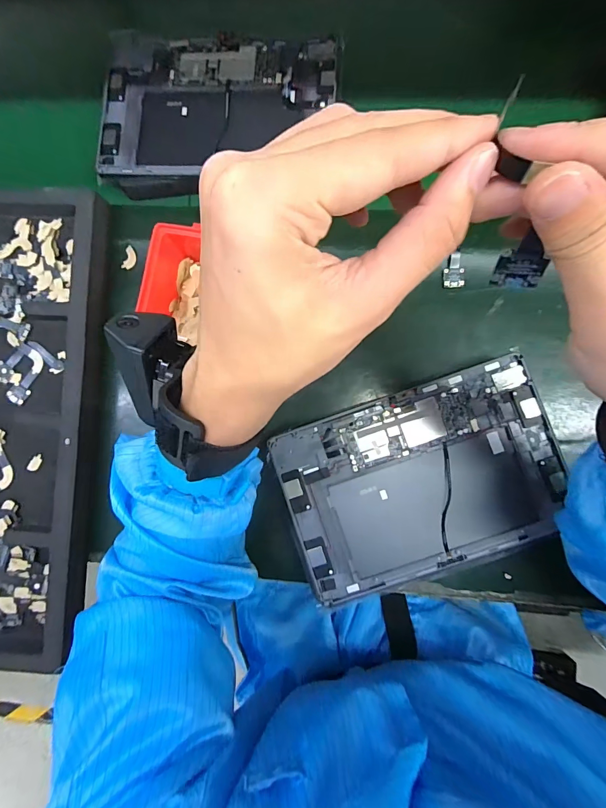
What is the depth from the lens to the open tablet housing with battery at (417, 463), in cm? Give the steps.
Opposite edges: (292, 526), (554, 435)
Physical span across the line of sight ≈ 26.2 cm
Span in pixels = sqrt((554 - 292)^2 + (526 - 435)^2) = 277 px
Focal length ≈ 360 px
Depth = focal length * physical span / span in pixels = 360 * 26.2 / 277 = 34.1 cm
